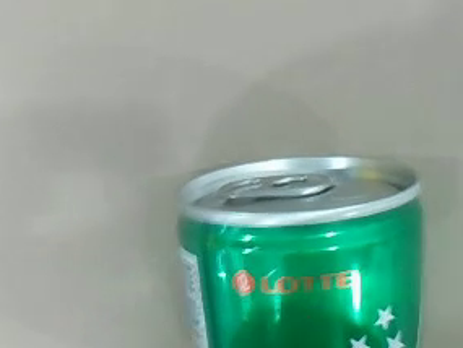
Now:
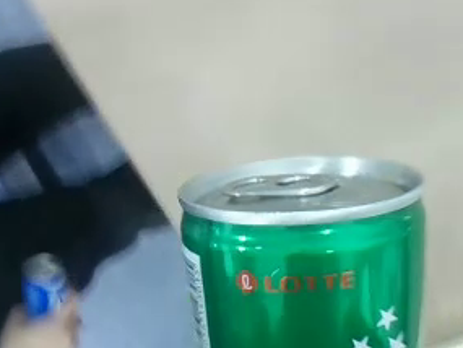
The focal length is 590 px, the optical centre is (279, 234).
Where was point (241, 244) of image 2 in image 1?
moved
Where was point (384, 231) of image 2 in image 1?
moved
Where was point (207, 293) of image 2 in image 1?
on the gripper
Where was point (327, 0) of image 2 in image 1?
out of view
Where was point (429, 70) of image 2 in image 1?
out of view
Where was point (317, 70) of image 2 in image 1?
out of view
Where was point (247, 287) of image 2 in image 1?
moved
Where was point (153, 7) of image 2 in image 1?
out of view
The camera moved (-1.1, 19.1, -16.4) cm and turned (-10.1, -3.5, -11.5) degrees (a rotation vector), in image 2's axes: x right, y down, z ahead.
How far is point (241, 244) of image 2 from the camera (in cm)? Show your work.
Same point in image 1: it moved, so can't triangulate
Depth by eye ≈ 10.6 cm
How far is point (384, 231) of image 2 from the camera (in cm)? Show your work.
Same point in image 1: it moved, so can't triangulate
Depth by eye ≈ 10.6 cm
